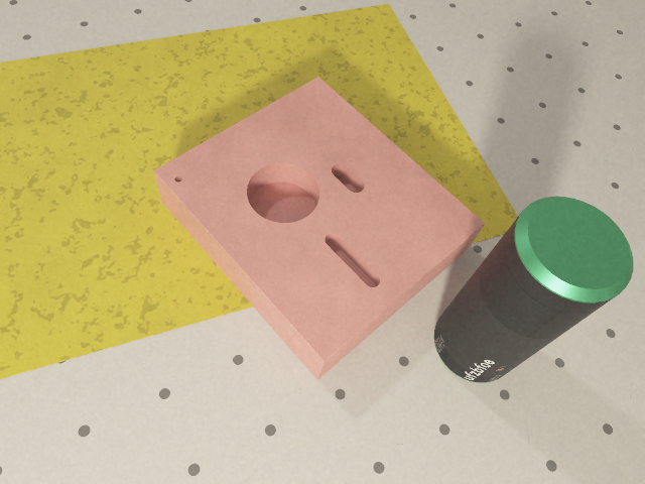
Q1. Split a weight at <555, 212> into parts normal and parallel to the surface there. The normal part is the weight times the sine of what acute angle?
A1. ~90°

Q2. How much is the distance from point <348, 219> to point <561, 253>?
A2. ~6 inches

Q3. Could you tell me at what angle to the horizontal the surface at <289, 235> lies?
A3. ~0°

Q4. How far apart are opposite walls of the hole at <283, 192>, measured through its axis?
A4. ~2 inches

